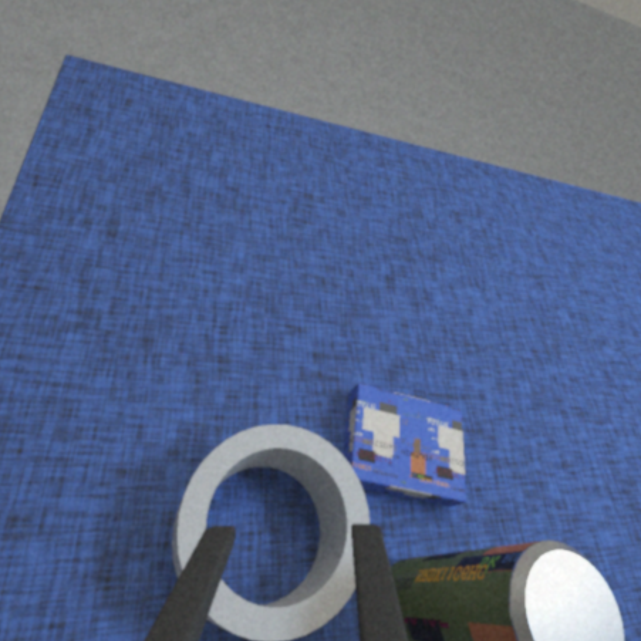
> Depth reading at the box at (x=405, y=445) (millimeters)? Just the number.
317
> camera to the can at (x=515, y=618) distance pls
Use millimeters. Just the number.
175
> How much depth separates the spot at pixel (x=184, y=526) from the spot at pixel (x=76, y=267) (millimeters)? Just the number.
98
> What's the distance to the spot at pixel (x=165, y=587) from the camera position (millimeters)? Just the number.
255
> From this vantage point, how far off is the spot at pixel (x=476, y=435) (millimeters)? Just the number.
365
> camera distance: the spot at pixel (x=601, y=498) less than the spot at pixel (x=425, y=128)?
yep
